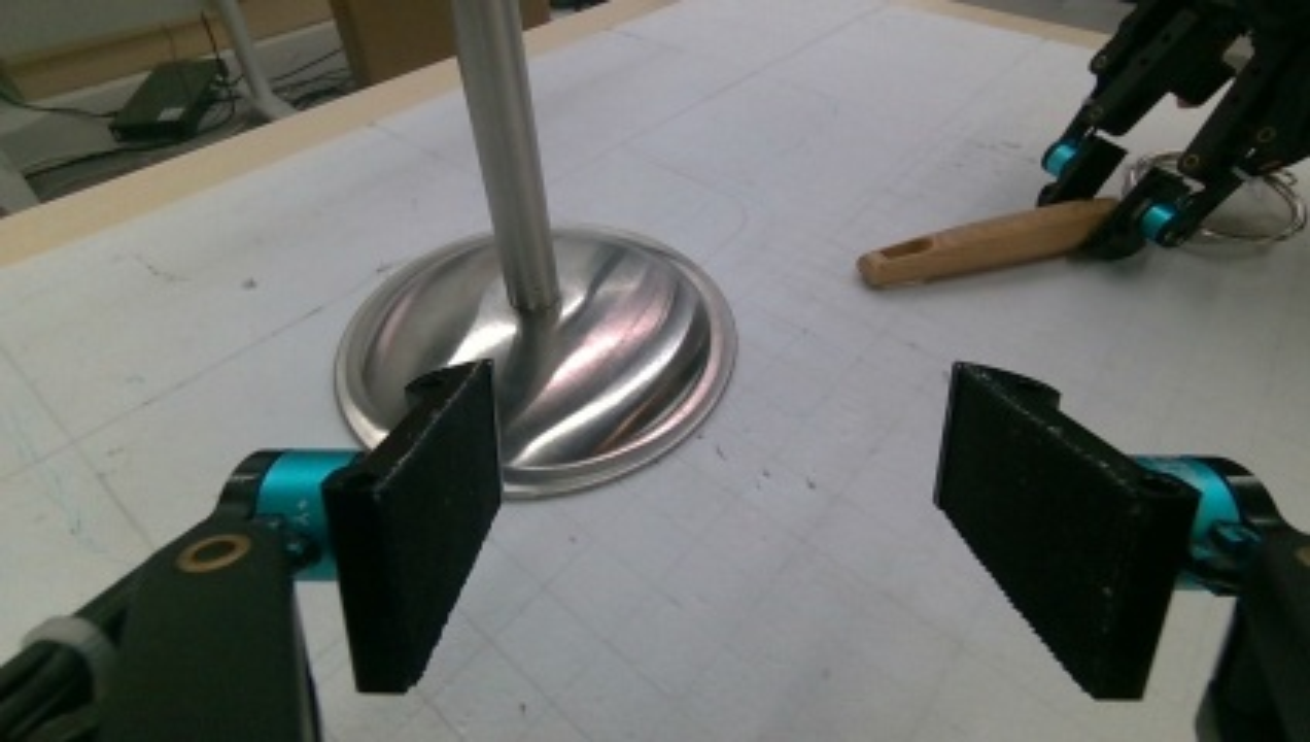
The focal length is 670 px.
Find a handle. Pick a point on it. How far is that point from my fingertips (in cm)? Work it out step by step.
Where the fingertips would meet: at (715, 408), depth ≈ 11.2 cm
Handle: at (987, 242), depth ≈ 28.3 cm
Forward = object depth - fingertip depth = 28.3 - 11.2 = 17.1 cm
Right of the fingertips ≈ 13.2 cm
Down from the fingertips ≈ -6.0 cm
Distance = √(forward² + right² + down²) = √(17.1² + 13.2² + (-6.0)²) = 22.4 cm
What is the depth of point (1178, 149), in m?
0.37
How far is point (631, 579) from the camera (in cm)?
18.7
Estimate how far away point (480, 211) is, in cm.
32.3
